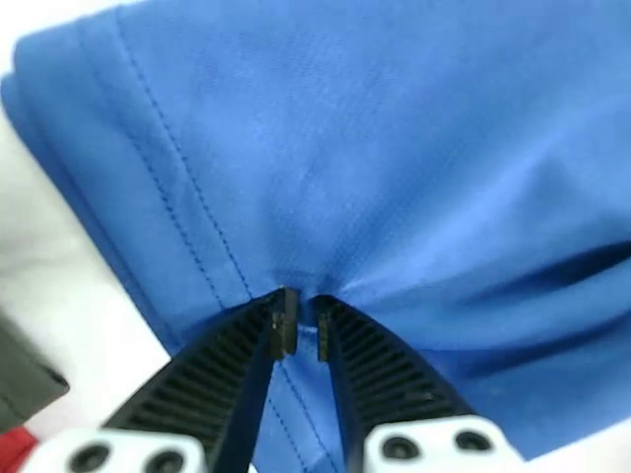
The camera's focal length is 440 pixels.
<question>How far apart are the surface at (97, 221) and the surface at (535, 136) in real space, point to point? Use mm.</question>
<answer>approximately 112 mm</answer>
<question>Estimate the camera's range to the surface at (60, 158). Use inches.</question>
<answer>approximately 3.8 in</answer>
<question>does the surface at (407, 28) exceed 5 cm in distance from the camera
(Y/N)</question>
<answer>Y</answer>
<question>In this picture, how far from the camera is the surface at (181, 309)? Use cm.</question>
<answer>approximately 11.8 cm</answer>
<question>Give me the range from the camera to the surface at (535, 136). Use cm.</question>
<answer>approximately 11.7 cm</answer>
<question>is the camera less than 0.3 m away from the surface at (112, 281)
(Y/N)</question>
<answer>Y</answer>
